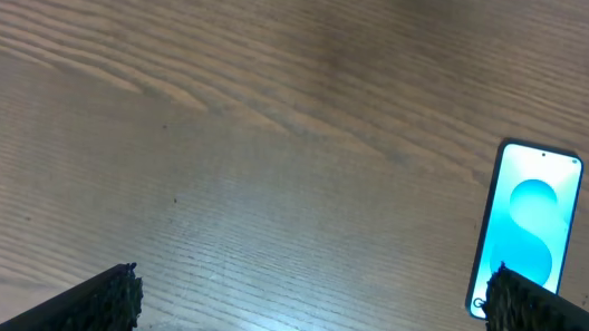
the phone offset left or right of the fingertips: 184 mm to the right
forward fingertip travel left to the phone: 185 mm
